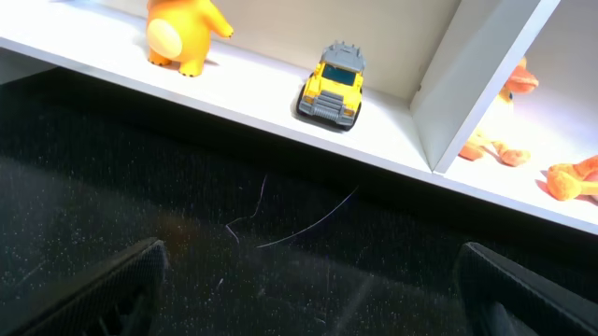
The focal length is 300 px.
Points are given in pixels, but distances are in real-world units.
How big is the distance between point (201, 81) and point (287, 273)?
0.731ft

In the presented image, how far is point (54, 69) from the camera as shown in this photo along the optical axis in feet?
1.515

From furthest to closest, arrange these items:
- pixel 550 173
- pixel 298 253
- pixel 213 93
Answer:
pixel 550 173, pixel 213 93, pixel 298 253

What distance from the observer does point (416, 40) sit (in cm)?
40.3

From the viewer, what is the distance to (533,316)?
64mm

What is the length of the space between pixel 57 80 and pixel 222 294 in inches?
16.53

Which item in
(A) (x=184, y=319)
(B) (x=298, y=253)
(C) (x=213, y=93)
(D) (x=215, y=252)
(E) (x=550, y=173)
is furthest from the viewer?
(E) (x=550, y=173)

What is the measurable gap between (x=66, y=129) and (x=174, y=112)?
134mm

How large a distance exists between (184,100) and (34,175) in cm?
16.3

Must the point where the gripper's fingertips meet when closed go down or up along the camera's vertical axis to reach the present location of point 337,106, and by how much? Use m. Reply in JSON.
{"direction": "up", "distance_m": 0.096}

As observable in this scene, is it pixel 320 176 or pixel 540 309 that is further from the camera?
pixel 320 176

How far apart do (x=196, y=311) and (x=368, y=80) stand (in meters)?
0.372

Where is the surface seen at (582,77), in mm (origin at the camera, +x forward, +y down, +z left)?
(360, -110, -347)

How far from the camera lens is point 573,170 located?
335 millimetres

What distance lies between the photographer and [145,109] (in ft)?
1.426

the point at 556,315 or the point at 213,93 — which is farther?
the point at 213,93

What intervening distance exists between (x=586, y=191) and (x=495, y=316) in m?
0.352

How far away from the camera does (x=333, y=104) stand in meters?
0.293

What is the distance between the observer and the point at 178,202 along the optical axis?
0.311m

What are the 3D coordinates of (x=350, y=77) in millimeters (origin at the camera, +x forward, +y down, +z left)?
(295, -89, -57)

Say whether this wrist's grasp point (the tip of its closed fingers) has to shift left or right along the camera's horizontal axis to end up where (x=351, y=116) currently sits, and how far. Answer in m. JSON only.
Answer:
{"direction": "right", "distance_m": 0.058}

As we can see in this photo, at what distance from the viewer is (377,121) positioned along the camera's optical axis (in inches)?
14.25

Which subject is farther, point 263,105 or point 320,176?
point 320,176

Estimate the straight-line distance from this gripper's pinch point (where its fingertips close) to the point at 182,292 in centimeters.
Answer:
17.5

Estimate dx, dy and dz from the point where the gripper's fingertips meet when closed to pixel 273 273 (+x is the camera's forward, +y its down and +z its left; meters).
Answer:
(0.172, 0.058, 0.017)

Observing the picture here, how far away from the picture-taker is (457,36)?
341 mm

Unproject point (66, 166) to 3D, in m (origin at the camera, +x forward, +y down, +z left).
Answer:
(0.312, -0.002, 0.234)
